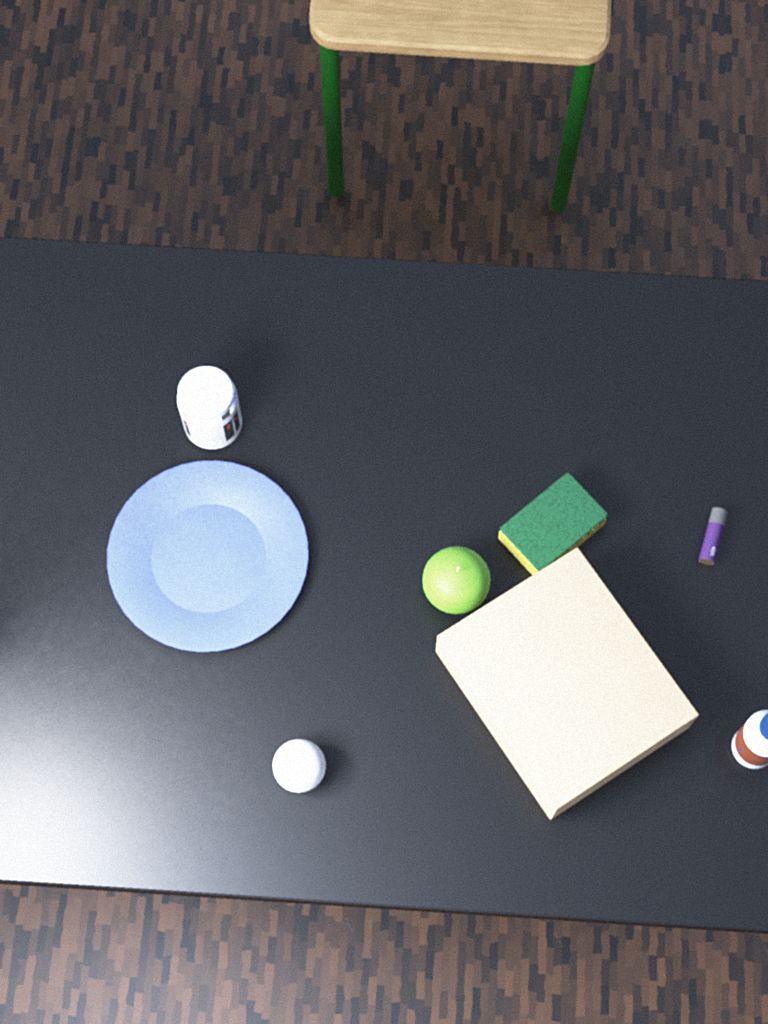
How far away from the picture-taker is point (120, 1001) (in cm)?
246.5

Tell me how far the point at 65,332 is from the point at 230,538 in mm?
334

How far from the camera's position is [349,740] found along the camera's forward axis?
187.9cm

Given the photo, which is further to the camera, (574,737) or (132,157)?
(132,157)

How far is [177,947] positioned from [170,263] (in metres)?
1.03

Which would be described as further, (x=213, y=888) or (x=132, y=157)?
(x=132, y=157)

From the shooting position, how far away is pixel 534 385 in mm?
2022

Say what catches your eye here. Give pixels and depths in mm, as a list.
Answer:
- sponge [552,524]: 1929 mm
- box [564,682]: 1832 mm

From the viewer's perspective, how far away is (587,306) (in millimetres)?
2057

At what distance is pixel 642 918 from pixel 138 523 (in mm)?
710

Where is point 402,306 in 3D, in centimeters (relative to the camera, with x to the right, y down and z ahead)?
(2.2, -24.8, 205.7)

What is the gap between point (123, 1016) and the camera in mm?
2458

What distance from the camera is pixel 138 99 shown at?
297.4cm

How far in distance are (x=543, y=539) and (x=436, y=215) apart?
1116 millimetres

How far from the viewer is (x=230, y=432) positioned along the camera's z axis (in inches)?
77.37

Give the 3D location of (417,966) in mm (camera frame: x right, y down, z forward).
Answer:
(49, 662, 2482)

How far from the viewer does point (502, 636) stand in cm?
184.9

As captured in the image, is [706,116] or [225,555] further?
[706,116]
